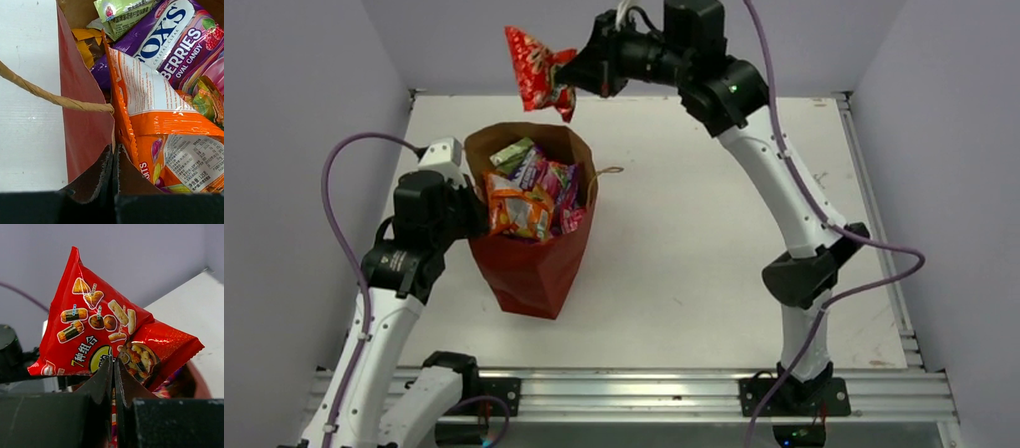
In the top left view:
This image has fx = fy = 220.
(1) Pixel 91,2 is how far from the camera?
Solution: 216 mm
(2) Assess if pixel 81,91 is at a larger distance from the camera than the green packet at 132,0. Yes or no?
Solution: no
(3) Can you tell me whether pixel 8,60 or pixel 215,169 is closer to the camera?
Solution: pixel 215,169
